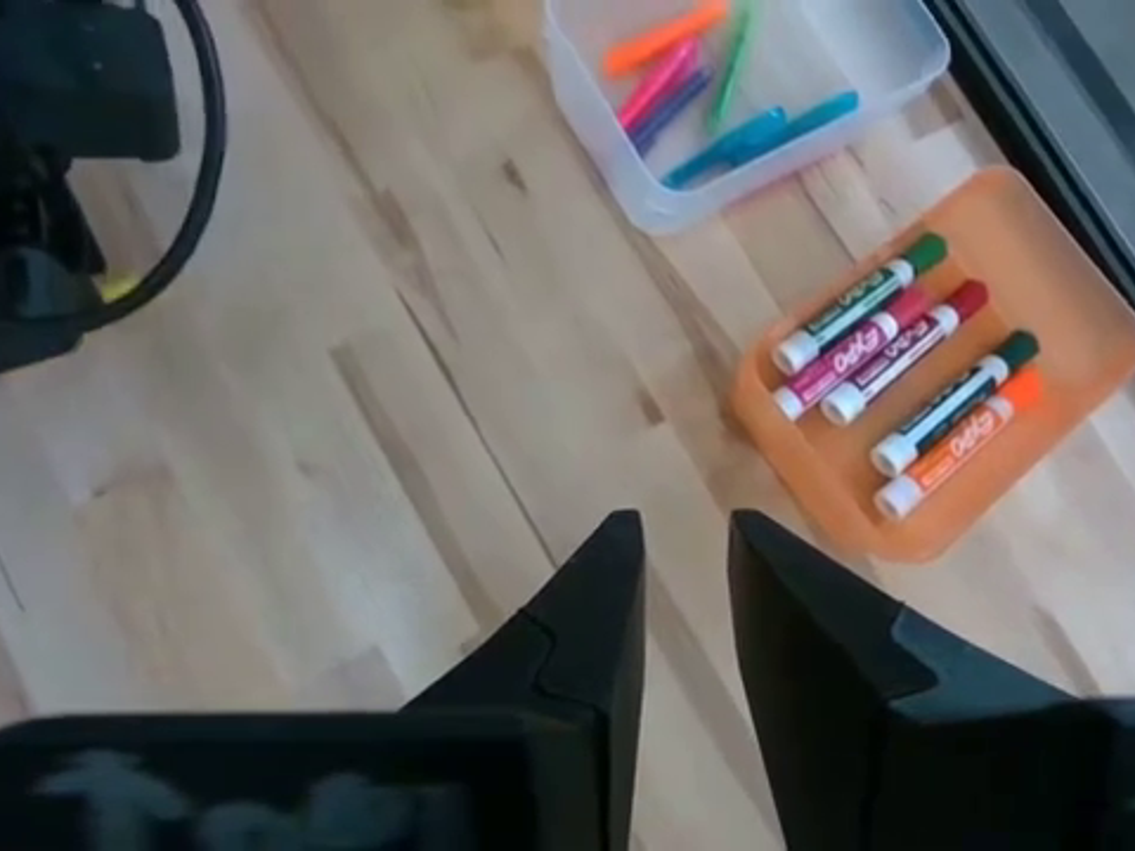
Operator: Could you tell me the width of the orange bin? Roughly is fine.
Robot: 193 millimeters.
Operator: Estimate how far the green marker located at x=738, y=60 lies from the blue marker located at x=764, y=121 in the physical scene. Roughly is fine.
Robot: 43 millimeters.
